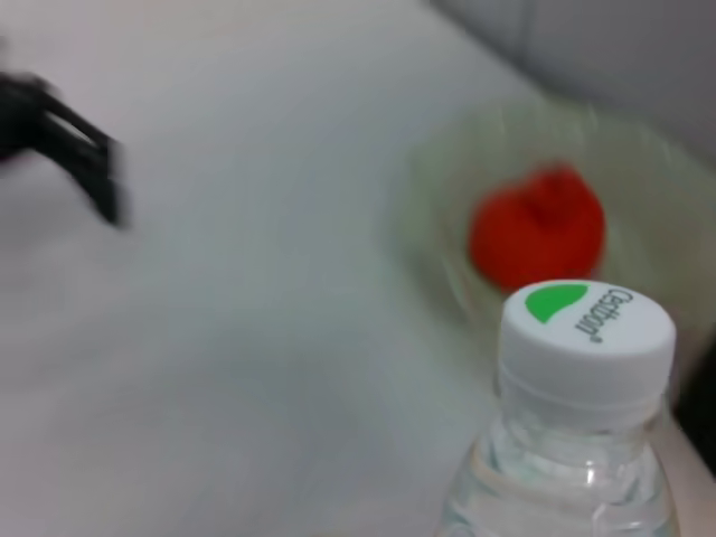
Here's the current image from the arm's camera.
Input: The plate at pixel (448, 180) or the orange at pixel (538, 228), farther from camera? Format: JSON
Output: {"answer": "plate"}
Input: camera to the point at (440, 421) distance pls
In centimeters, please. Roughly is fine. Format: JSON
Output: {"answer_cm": 38}
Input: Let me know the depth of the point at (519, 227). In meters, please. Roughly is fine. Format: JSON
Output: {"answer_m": 0.43}
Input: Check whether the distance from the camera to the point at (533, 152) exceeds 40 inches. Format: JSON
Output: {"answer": false}
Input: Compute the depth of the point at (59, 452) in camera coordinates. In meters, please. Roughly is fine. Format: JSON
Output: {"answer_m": 0.36}
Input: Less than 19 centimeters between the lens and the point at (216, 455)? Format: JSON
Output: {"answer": false}
